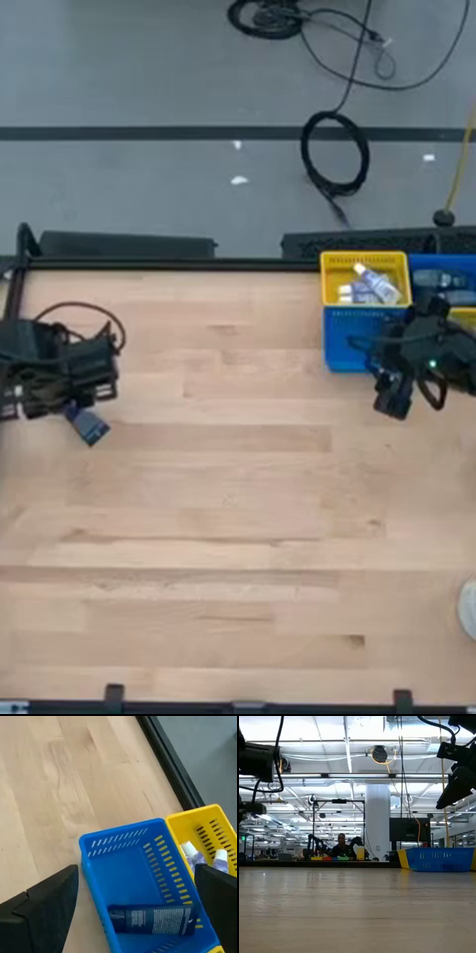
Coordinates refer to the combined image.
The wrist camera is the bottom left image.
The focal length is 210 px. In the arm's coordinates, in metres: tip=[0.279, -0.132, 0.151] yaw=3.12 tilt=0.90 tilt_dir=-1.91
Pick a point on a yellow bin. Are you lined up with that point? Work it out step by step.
Yellow bin: at (233, 842)
Spot straight below the gripper: (75, 912)
Error right in the image ≈ 0.206 m
Error up in the image ≈ 0.098 m
Image right, in the arm's axes = (cos(yaw), sin(yaw)) = (cos(3.12), sin(3.12)) = (-1.000, 0.022)
Image up, in the arm's axes = (-sin(yaw), cos(yaw)) = (-0.022, -1.000)
Move = error right × image right + error up × image up = 0.206 × (-1.000, 0.022) + 0.098 × (-0.022, -1.000) = (-0.208, -0.093) m
Goal = tip + move = (0.279, -0.132) + (-0.208, -0.093) = (0.071, -0.225) m
Length of the move = √((-0.208)² + (-0.093)²) = 0.228 m
Lined up (within 0.02 m)? 0.228 ≥ 0.02, so no
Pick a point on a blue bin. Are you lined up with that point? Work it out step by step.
Blue bin: at (128, 871)
Spot straight below the gripper: (75, 912)
Error right in the image ≈ 0.063 m
Error up in the image ≈ 0.053 m
Image right, in the arm's axes = (cos(yaw), sin(yaw)) = (cos(3.12), sin(3.12)) = (-1.000, 0.022)
Image up, in the arm's axes = (-sin(yaw), cos(yaw)) = (-0.022, -1.000)
Move = error right × image right + error up × image up = 0.063 × (-1.000, 0.022) + 0.053 × (-0.022, -1.000) = (-0.064, -0.052) m
Goal = tip + move = (0.279, -0.132) + (-0.064, -0.052) = (0.215, -0.184) m
Length of the move = √((-0.064)² + (-0.052)²) = 0.082 m
Lined up (within 0.02 m)? 0.082 ≥ 0.02, so no
